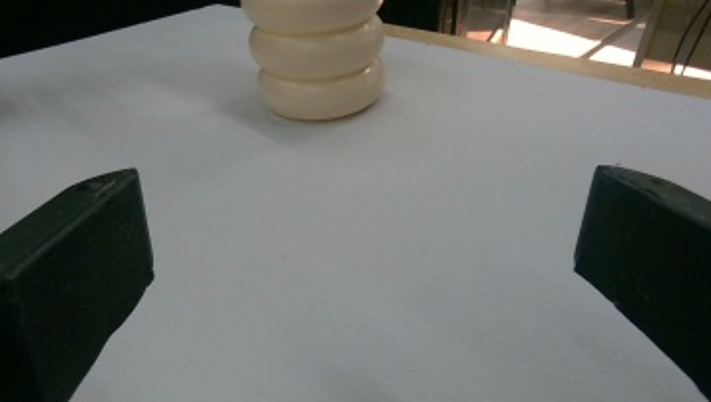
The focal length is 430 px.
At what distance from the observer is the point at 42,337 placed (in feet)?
0.19

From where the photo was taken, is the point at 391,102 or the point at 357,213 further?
the point at 391,102

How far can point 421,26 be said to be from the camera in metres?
1.55

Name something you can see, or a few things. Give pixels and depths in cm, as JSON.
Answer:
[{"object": "holder", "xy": [315, 36], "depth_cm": 28.7}]

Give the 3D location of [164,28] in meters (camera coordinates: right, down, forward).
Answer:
(-0.264, -0.238, 0.577)

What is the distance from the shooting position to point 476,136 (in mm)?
299

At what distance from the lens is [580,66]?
0.43 metres

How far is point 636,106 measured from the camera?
32.3 cm

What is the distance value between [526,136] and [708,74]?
131.8 centimetres

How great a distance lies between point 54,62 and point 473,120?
476 mm

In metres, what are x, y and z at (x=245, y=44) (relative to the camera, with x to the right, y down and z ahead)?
(-0.128, -0.183, 0.495)

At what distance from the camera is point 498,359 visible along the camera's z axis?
0.537ft

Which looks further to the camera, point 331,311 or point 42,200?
point 42,200

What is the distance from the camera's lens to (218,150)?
299mm

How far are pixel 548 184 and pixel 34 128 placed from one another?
38.9 centimetres

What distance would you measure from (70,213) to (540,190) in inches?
9.14

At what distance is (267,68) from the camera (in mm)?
310

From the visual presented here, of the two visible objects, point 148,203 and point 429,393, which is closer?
point 429,393
